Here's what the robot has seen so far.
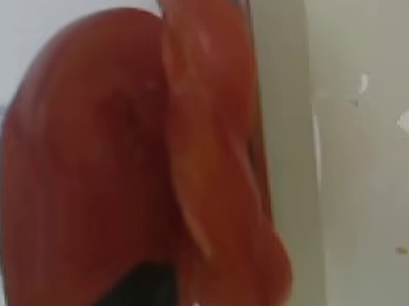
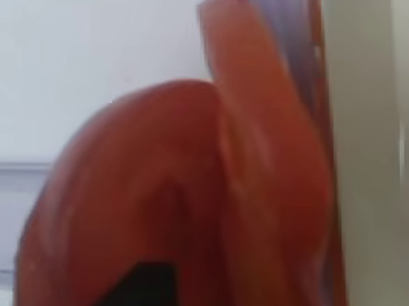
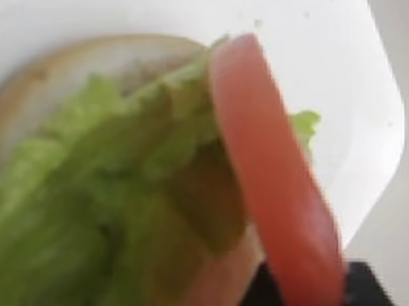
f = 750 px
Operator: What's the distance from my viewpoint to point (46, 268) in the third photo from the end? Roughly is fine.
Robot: 15 cm or so.
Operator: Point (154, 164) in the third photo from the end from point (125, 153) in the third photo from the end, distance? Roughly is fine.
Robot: Close to 1 cm.
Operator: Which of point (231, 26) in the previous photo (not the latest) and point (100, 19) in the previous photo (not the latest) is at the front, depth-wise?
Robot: Should be point (231, 26) in the previous photo (not the latest).
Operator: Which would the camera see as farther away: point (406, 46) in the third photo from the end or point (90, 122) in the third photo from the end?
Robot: Point (406, 46) in the third photo from the end sits farther back.
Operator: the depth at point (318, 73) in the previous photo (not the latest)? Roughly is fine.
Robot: Its depth is about 16 cm.
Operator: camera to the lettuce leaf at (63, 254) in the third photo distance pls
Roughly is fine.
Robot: Roughly 12 cm.
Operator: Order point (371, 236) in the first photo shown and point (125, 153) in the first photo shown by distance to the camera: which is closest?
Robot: point (125, 153) in the first photo shown
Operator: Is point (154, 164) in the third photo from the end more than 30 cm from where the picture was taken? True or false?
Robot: false
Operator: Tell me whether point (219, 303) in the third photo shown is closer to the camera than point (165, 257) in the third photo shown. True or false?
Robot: false
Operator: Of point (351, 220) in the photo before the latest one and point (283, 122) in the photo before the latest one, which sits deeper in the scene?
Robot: point (351, 220) in the photo before the latest one
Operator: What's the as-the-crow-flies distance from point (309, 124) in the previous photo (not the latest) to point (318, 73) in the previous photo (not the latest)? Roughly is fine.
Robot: Close to 5 cm.
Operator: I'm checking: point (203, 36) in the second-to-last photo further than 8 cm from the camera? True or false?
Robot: true
